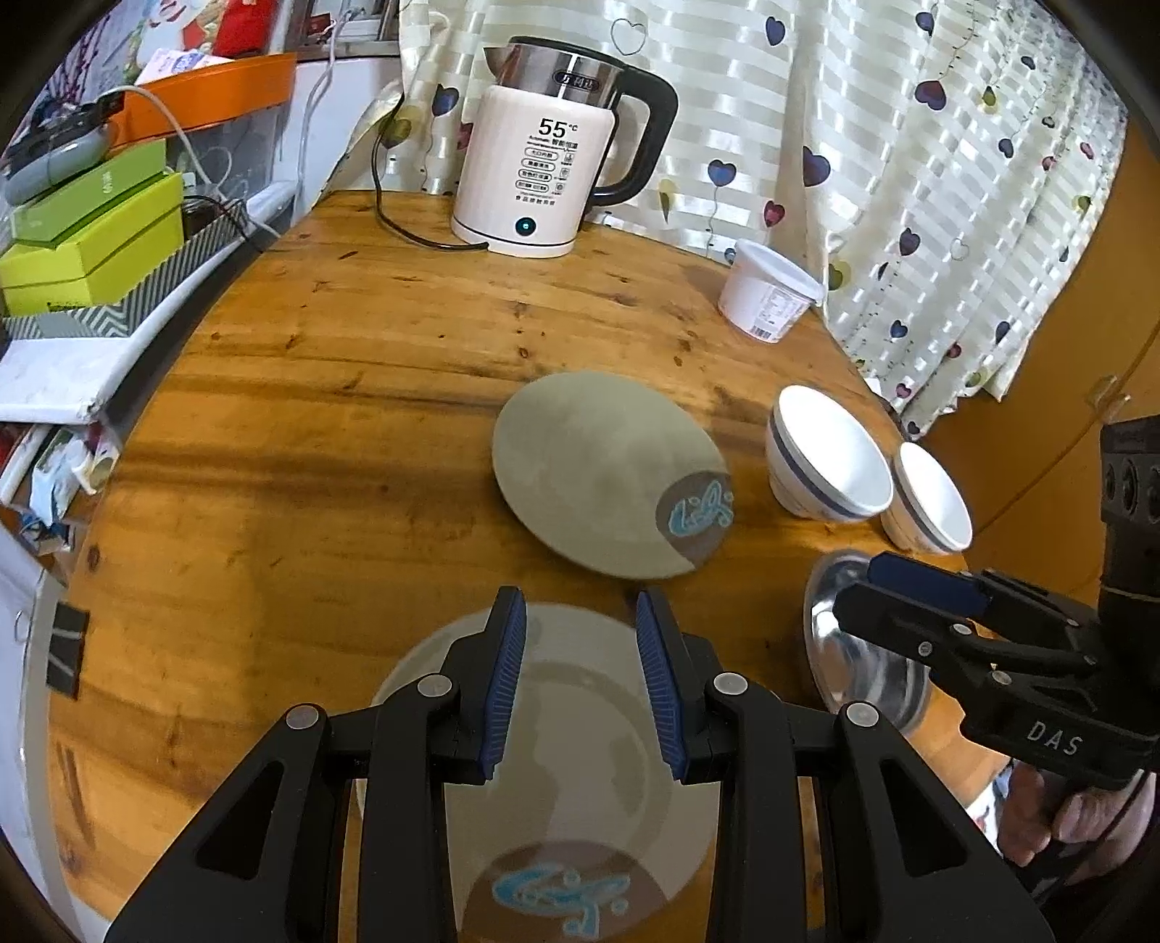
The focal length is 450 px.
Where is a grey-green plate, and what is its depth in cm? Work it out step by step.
Pixel: (610, 479)
Endpoints: (503, 408), (720, 543)
Size in pixels = √((720 − 503)² + (543 − 408)²) = 256 px
True size ≈ 14.6 cm
Depth = focal length × true size ÷ size in pixels = 450 × 14.6 ÷ 256 = 25.7 cm
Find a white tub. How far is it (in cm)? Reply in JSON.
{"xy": [773, 298], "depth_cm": 41.8}
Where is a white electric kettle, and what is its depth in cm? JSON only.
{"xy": [559, 175], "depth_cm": 35.5}
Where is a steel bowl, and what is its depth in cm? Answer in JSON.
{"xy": [863, 661], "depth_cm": 23.9}
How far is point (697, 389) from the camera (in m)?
0.360
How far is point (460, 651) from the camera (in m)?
0.091
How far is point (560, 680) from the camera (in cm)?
18.5
